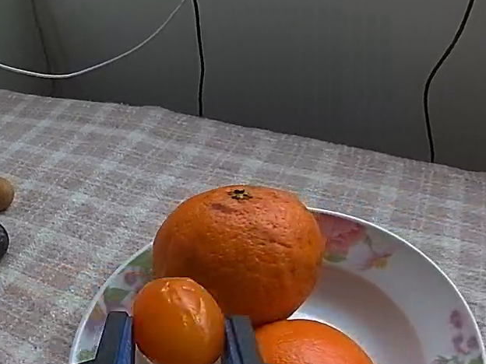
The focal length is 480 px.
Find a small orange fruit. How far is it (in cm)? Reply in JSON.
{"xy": [178, 321], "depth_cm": 11.1}
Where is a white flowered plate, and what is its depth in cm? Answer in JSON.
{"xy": [378, 290], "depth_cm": 21.8}
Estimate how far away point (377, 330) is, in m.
0.208
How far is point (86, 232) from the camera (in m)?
0.303
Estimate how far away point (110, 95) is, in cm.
58.6
